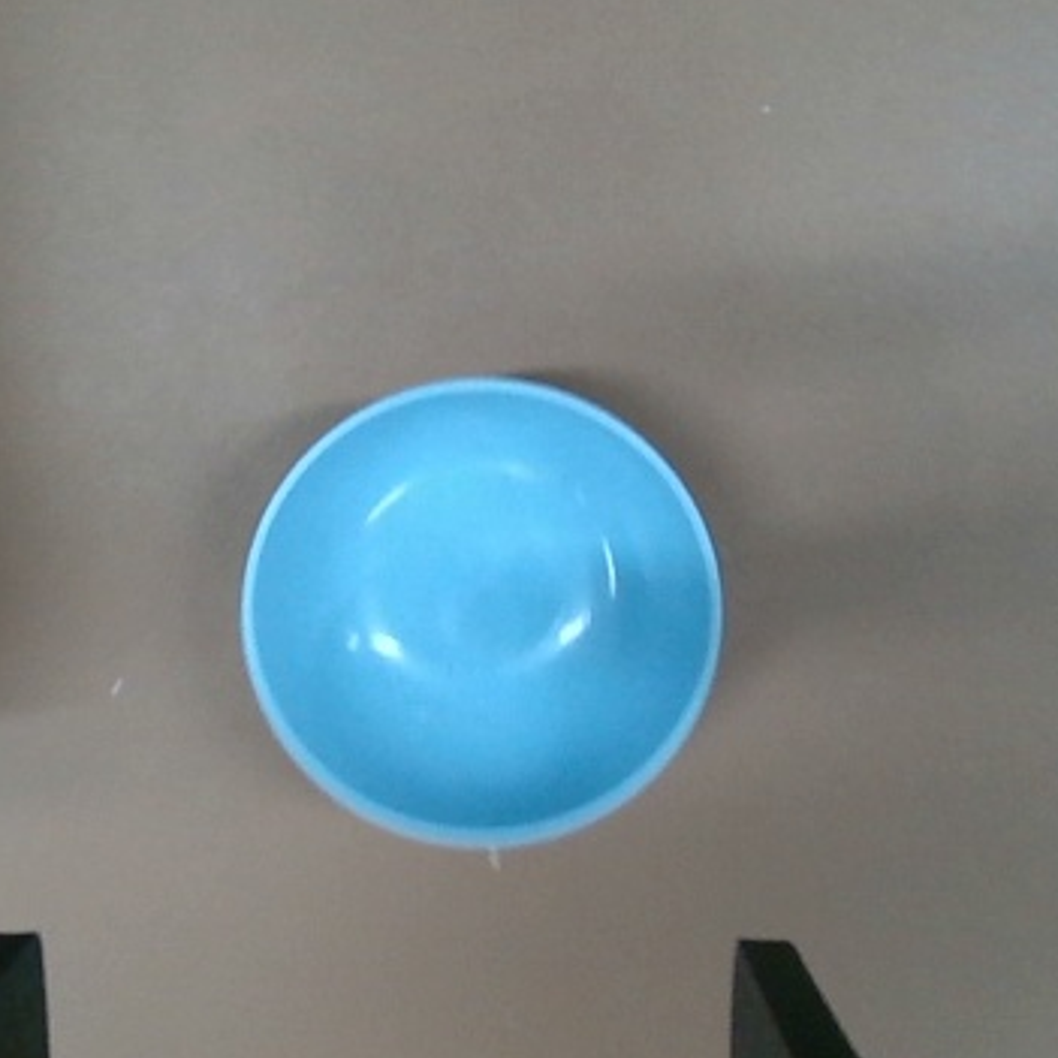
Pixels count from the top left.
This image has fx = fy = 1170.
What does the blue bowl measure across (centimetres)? 13.6
